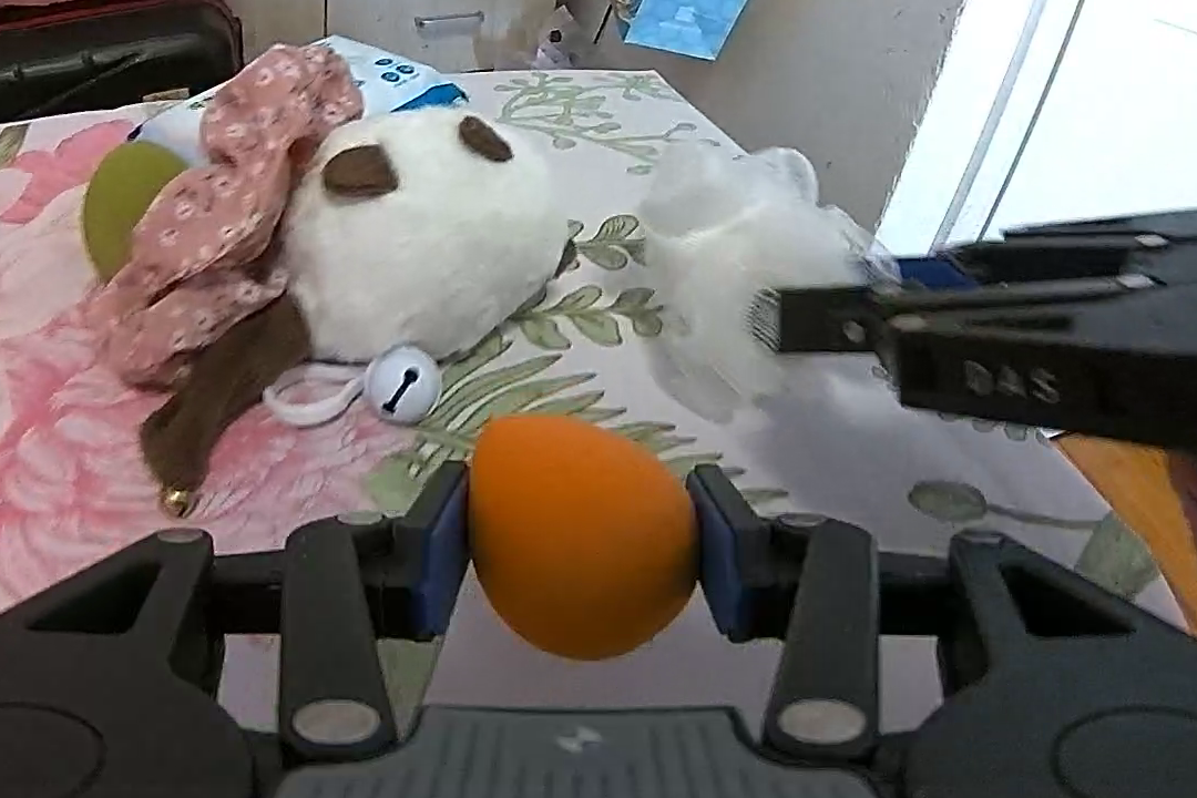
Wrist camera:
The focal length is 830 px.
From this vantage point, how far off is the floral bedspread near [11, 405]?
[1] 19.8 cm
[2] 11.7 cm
1
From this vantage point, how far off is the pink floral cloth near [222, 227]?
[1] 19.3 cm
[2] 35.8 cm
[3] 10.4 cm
1
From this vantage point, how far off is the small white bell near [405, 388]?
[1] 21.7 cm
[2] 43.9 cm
1
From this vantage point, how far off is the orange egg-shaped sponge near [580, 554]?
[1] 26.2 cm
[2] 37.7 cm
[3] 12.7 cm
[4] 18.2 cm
3
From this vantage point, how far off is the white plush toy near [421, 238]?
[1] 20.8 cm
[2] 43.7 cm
1
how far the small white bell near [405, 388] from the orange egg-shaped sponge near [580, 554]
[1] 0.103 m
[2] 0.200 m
1
